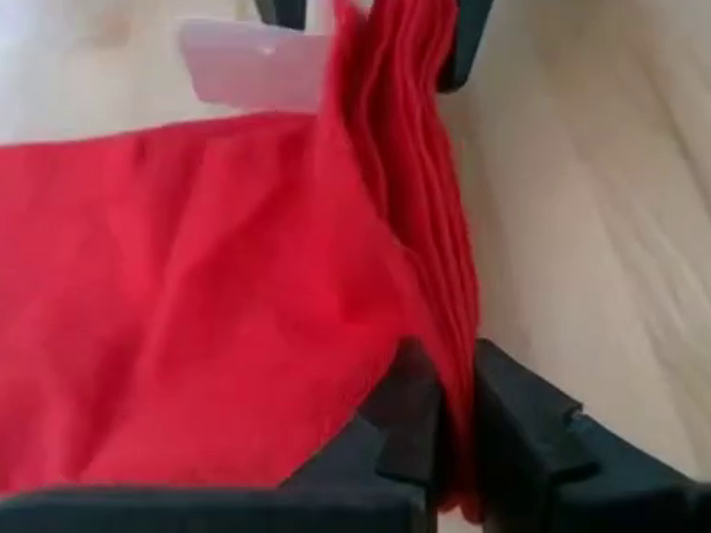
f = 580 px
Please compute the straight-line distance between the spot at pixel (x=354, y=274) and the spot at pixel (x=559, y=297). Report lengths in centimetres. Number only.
5.1
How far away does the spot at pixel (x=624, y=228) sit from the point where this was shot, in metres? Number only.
0.141
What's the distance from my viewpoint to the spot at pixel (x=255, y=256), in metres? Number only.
0.162
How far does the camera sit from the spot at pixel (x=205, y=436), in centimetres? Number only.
14.4
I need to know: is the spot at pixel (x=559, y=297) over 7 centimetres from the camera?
Yes
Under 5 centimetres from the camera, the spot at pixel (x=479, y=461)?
No
